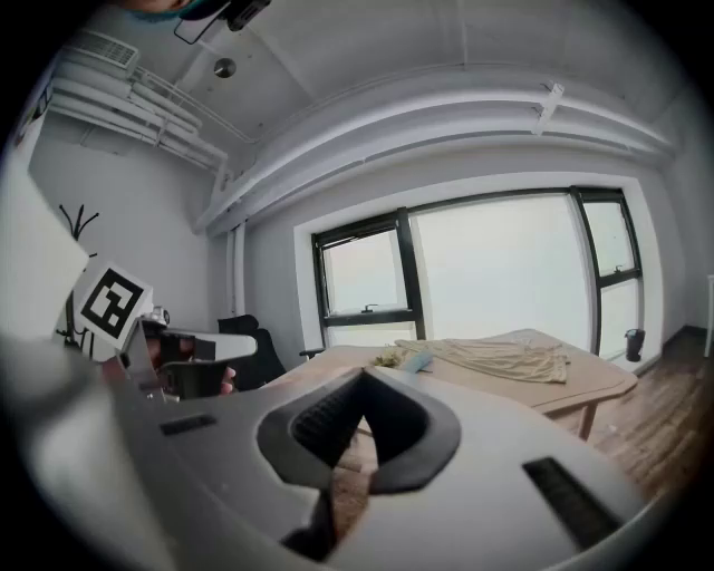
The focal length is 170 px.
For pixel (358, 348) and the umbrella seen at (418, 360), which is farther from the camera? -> pixel (358, 348)
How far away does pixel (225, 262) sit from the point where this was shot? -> 171.5 centimeters or so.
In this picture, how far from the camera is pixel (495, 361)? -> I'd say 53.9 centimeters.
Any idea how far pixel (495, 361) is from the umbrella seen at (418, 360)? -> approx 32.9 centimeters
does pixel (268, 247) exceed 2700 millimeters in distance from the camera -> Nope.
